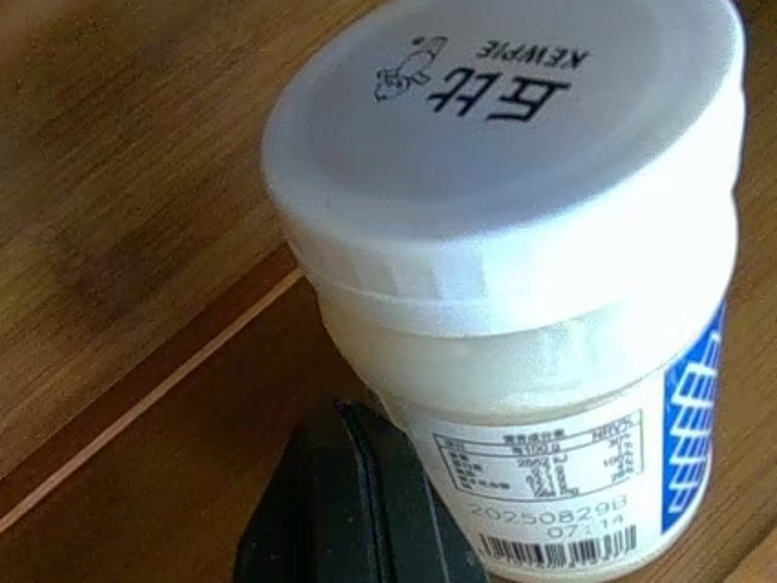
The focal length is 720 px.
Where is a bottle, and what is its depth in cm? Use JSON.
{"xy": [501, 165], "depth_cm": 7.5}
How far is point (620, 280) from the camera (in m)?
0.075
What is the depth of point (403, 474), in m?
0.085
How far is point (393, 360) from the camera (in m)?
0.088
